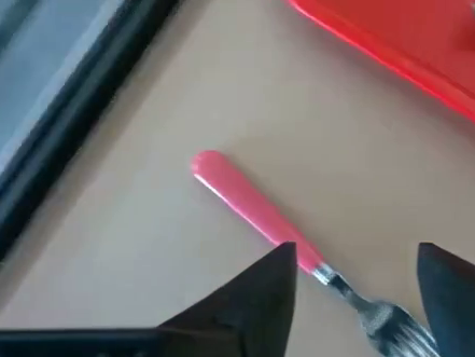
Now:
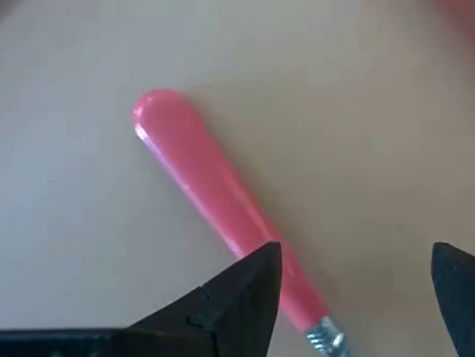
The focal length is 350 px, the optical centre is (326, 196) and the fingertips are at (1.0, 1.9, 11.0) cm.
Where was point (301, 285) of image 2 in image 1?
[310, 249]
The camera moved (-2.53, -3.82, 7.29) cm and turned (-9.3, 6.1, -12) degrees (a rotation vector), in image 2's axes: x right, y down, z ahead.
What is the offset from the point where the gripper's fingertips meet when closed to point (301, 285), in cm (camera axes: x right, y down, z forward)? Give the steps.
Same point in image 1: (310, 249)
Lens distortion: small
Without the rotation = (310, 249) rotated by (9.3, -6.1, 12) degrees = (268, 184)
Parallax in y = 184 − 285 = -101 px
Pixels from centre = 184 − 196 = -12 px
Depth = (focal length × move down − pixels from centre × move ahead) ÷ parallax = (350 × (-3.82) − (-12) × 7.29) ÷ (-101) = (-1337 − (-87.48)) ÷ (-101) = -1249.52 ÷ (-101) = 12.4 cm
Right of the camera = (x − centre x) × depth ÷ focal length = (301 − 326) × 12.4 ÷ 350 = -0.9 cm
Down from the camera = (y − centre y) × depth ÷ focal length = (285 − 196) × 12.4 ÷ 350 = 3.2 cm
From the fingertips = (right, down, depth) − fingertips = (-0.9, 3.2, 12.4) − (1.0, 1.9, 11.0) = (-1.9, 1.3, 1.4) cm
Between the fingers? maybe
